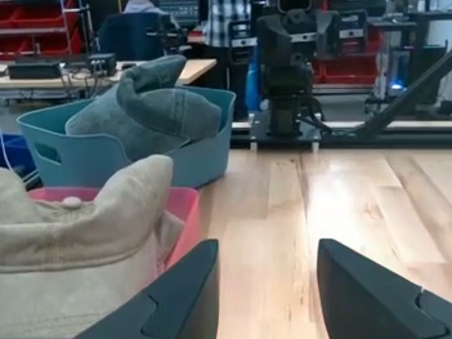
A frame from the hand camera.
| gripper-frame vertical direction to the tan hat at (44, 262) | down |
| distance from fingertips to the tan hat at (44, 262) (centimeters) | 20.7 |
